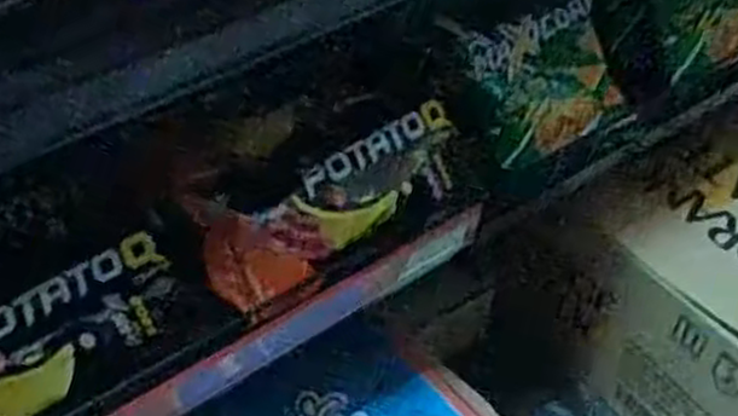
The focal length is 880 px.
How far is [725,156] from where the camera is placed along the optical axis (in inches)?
34.16

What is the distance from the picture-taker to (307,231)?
54.1 cm

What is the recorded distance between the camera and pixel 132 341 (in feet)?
1.636

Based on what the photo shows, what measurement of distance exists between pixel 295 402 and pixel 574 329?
0.329 meters

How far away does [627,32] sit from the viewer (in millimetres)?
688

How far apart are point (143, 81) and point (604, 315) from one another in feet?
1.680

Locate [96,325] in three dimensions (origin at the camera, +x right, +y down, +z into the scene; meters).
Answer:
(-0.152, 0.066, 0.494)

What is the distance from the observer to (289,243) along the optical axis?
0.538 meters

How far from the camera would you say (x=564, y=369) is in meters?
0.881

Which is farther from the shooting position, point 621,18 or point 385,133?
point 621,18

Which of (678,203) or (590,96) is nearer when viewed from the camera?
(590,96)

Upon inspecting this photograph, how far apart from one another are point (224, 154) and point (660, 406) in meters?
0.506

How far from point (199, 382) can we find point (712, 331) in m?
0.461

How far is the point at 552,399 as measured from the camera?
2.896 ft

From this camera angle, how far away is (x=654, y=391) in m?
0.842

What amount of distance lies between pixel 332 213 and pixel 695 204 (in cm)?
45.0

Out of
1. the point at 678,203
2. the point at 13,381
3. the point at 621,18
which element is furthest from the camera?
the point at 678,203

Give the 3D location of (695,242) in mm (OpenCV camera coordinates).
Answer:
(302, 32, 807)

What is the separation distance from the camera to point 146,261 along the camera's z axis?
0.512m

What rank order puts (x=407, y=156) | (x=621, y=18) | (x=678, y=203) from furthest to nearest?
(x=678, y=203)
(x=621, y=18)
(x=407, y=156)

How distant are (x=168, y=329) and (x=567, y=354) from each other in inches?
19.48

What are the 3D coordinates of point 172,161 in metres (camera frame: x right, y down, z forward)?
(-0.129, -0.030, 0.582)
